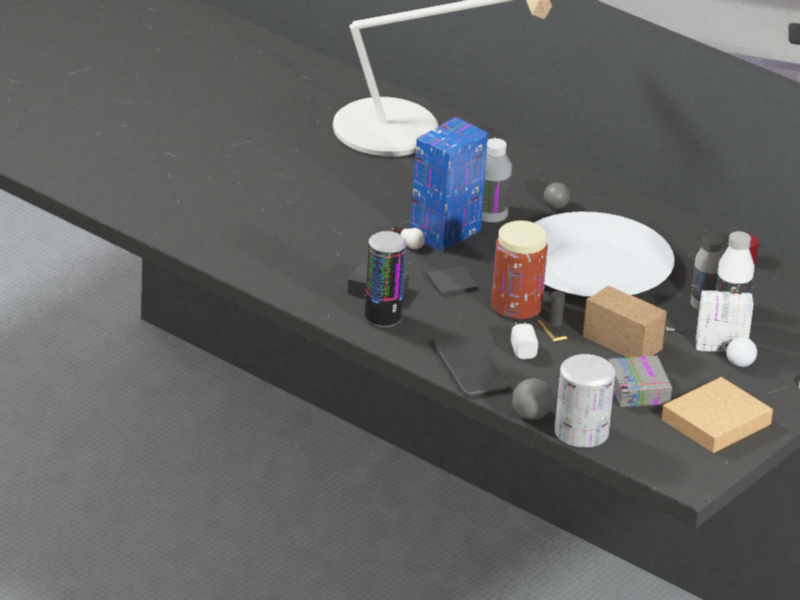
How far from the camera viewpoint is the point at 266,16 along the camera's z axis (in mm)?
6274

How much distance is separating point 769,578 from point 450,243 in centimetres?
99.4

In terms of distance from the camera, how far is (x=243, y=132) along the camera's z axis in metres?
5.683

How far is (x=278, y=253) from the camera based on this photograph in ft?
17.691

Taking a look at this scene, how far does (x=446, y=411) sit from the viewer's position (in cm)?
638.9

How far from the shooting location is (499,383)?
512.2 centimetres

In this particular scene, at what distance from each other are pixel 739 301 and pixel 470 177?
1.529ft

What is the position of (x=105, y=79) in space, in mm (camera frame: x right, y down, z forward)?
(-466, -349, 5799)

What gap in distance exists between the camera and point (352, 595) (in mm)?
6135

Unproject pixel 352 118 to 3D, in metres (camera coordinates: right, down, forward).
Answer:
(-0.074, -0.283, 5.703)

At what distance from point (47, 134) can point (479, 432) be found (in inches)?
43.30

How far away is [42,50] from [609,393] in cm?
134.0

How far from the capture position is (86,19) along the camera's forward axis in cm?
596.1

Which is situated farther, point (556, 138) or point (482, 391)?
point (556, 138)

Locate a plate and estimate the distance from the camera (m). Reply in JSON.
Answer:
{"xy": [603, 254], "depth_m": 5.434}

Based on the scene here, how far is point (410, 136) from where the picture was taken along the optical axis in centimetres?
566.6

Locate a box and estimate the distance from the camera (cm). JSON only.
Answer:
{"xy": [717, 414], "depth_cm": 505.6}

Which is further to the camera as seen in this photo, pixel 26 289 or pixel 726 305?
pixel 26 289

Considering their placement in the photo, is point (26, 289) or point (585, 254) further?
point (26, 289)
